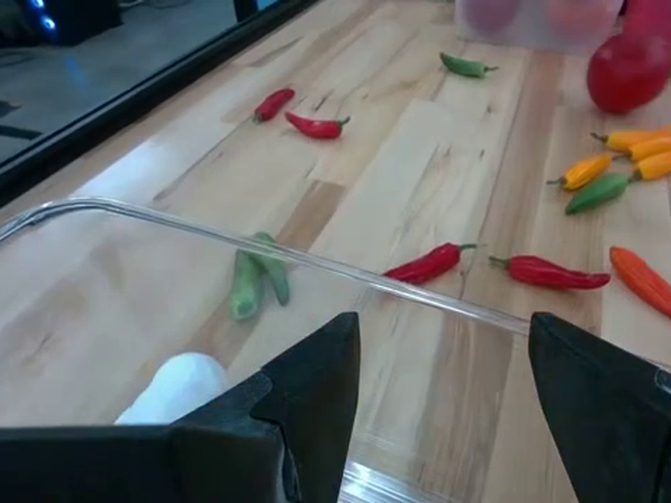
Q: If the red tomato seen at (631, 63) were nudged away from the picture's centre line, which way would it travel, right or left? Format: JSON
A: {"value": "right"}
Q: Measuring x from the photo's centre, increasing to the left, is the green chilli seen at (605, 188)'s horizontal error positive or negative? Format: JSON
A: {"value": "negative"}
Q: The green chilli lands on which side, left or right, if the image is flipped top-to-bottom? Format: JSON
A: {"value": "right"}
